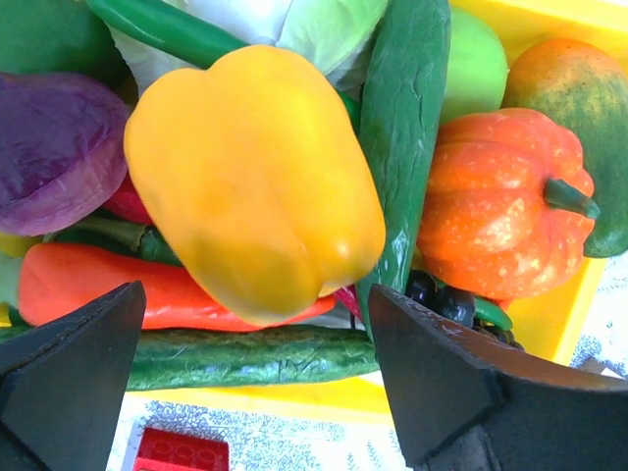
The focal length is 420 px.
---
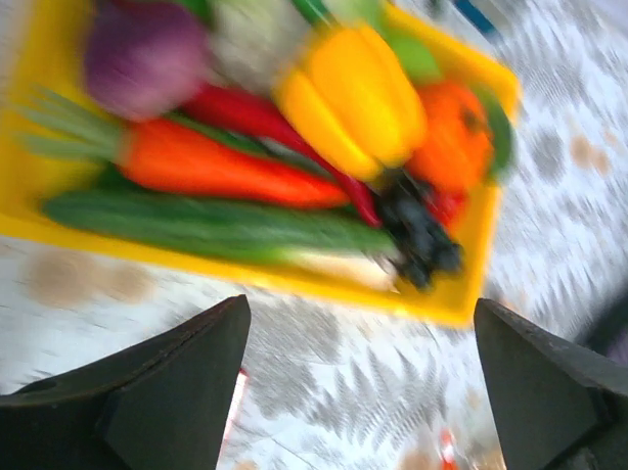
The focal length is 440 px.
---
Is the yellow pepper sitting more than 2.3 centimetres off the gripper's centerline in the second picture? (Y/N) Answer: N
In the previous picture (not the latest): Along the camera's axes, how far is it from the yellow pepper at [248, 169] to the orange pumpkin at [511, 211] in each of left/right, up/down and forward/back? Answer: 9.3 centimetres to the right; 0.9 centimetres down; 3.6 centimetres forward
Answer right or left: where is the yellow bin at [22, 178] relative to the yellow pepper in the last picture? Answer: left
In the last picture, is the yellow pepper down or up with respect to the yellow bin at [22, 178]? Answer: up
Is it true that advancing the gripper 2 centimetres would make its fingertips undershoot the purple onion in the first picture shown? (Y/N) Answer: Y
